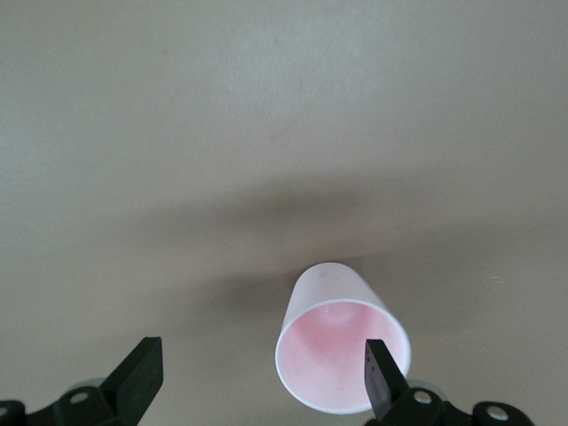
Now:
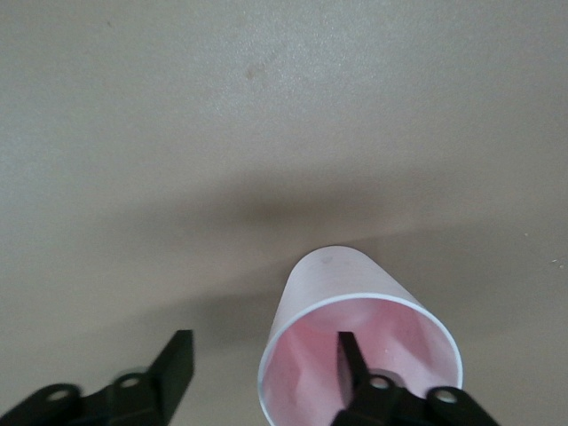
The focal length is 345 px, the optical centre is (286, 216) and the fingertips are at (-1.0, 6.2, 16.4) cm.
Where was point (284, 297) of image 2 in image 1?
[292, 300]
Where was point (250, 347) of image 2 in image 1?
[259, 326]
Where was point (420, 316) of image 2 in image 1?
[387, 318]
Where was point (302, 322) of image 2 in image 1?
[304, 318]
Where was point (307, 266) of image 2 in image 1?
[309, 278]
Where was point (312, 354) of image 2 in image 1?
[311, 340]
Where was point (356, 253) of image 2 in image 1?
[346, 269]
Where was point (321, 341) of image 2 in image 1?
[318, 331]
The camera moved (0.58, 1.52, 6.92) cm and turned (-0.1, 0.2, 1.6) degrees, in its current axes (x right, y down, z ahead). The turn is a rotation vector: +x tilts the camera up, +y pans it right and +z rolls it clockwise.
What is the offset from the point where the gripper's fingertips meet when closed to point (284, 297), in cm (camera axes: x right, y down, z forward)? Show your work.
Same point in image 1: (292, 300)
Lens distortion: small
Without the rotation = (292, 300) rotated by (0.1, -0.2, -1.6) degrees = (293, 299)
Disparity in x = 293 - 284 = 9 px, too small to triangulate
Depth by eye ≈ 16.8 cm
Right of the camera = (x - centre x) × depth / focal length = (284 - 286) × 16.8 / 345 = -0.1 cm
Down from the camera = (y - centre y) × depth / focal length = (297 - 216) × 16.8 / 345 = 3.9 cm
From the fingertips = (right, down, depth) - fingertips = (-0.1, 3.9, 16.8) - (-1.0, 6.2, 16.4) = (0.9, -2.3, 0.4) cm
Is that point where the fingertips would close? no
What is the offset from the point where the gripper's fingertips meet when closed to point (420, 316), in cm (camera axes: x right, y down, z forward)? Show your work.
Same point in image 1: (387, 318)
Lens distortion: small
Without the rotation = (387, 318) rotated by (0.1, -0.2, -1.6) degrees = (388, 314)
Disparity in x = 388 - 420 = -32 px
Pixels from centre = 388 - 286 = 102 px
Depth = (focal length × move right - pixels from centre × move ahead) / disparity = (345 × 0.58 - 102 × 6.92) / (-32) = (200.1 - 705.84) / (-32) = -505.74 / (-32) = 15.8 cm
Right of the camera = (x - centre x) × depth / focal length = (420 - 286) × 15.8 / 345 = 6.1 cm
Down from the camera = (y - centre y) × depth / focal length = (316 - 216) × 15.8 / 345 = 4.6 cm
From the fingertips = (right, down, depth) - fingertips = (6.1, 4.6, 15.8) - (-1.0, 6.2, 16.4) = (7.1, -1.6, -0.6) cm
Is that point where the fingertips would close? no
